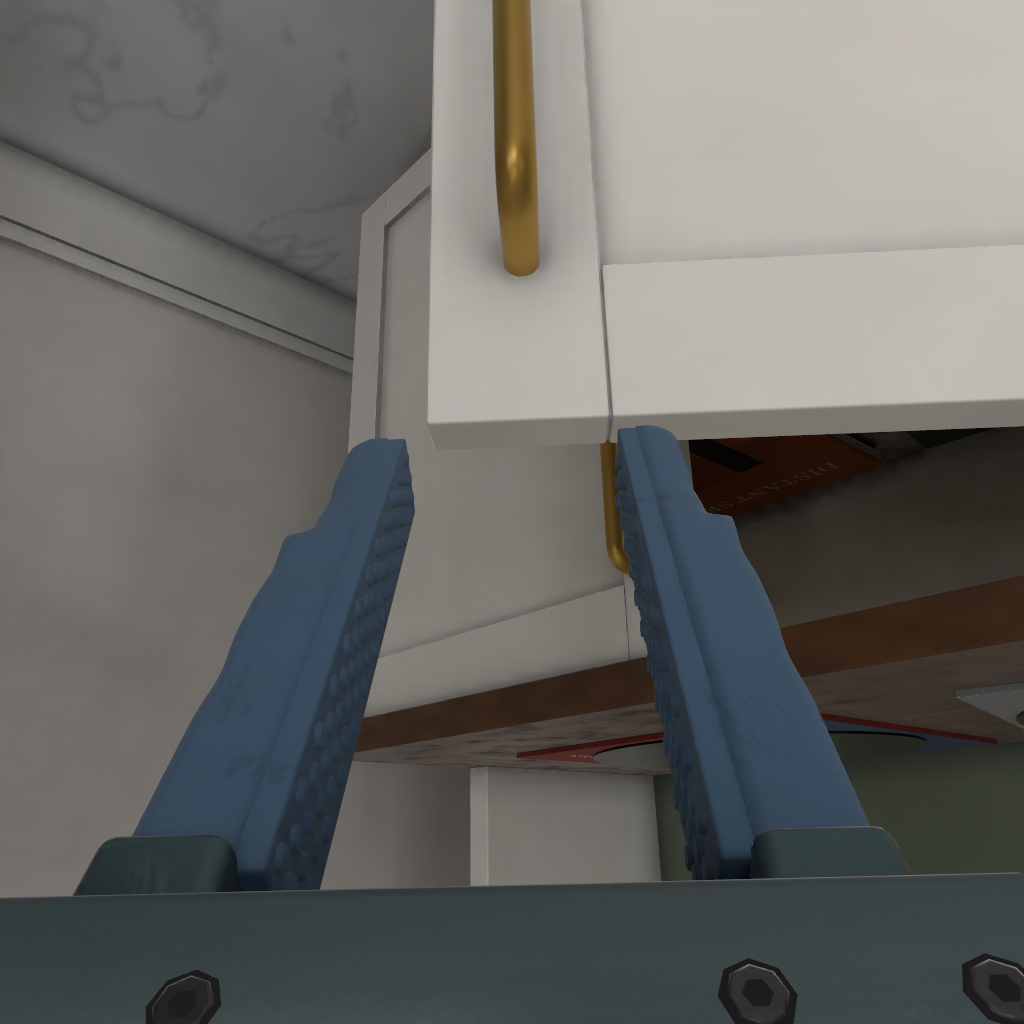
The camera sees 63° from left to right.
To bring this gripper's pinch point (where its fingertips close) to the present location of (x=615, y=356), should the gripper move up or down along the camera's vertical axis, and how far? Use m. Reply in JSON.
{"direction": "up", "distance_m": 0.039}

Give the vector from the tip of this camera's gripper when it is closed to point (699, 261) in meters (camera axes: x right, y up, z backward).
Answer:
(0.059, 0.071, -0.097)

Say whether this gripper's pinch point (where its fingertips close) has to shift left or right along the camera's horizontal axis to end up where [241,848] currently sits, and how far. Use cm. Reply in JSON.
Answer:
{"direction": "left", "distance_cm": 2.6}

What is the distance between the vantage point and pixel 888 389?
0.803 feet

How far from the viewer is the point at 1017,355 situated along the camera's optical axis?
0.809ft

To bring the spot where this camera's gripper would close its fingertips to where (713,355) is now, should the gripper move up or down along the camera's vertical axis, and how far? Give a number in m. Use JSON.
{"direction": "up", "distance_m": 0.039}

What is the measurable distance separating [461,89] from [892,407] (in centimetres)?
18.3

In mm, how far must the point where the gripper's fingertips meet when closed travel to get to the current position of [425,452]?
685

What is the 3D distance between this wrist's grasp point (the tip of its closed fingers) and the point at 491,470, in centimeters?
58.9

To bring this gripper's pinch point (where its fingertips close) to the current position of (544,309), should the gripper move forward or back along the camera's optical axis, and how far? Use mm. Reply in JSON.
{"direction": "forward", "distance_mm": 93}

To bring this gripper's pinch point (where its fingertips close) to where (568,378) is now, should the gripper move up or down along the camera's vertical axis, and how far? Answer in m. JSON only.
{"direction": "up", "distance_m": 0.032}

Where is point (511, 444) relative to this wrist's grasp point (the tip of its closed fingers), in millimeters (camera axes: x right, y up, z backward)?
(0, 13, -94)

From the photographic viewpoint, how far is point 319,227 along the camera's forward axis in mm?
1252

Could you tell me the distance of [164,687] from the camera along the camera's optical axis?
1.040 meters

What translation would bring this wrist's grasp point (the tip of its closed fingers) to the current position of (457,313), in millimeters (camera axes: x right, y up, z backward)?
(-17, 54, -94)

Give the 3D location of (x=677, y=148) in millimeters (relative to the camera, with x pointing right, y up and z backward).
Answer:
(57, 126, -291)

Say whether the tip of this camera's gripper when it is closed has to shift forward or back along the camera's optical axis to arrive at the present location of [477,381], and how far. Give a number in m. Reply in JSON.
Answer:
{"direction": "forward", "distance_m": 0.085}

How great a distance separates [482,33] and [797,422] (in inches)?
7.29

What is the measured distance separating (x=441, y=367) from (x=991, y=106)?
21.4 centimetres

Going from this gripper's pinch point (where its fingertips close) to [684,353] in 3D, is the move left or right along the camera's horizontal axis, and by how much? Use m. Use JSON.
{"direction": "right", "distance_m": 0.052}
